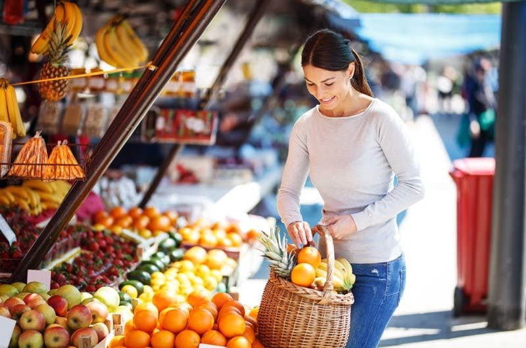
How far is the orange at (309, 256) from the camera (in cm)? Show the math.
Edge pixels: (296, 257), (321, 257)
Physical span ~ 10.2 cm
Apparent span = 321 - 296 = 25 px
Focal length ~ 700 px
Distance = focal length * physical span / apparent span = 700 * 10.2 / 25 = 285.6 cm
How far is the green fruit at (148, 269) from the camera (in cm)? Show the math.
Edge pixels: (139, 265), (159, 271)
Physical span ~ 14.7 cm
Apparent span = sqrt((159 - 139)**2 + (271 - 265)**2) = 21 px
Distance = focal length * physical span / apparent span = 700 * 14.7 / 21 = 490.0 cm
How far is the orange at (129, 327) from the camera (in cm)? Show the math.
Edge pixels: (131, 319), (124, 334)
Physical span ~ 7.9 cm
Apparent span = sqrt((131 - 124)**2 + (334 - 319)**2) = 17 px
Distance = focal length * physical span / apparent span = 700 * 7.9 / 17 = 325.3 cm
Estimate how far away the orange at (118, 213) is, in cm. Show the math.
Edge pixels: (109, 212), (127, 212)
Physical span ~ 16.4 cm
Apparent span = 127 - 109 = 18 px
Distance = focal length * physical span / apparent span = 700 * 16.4 / 18 = 637.8 cm
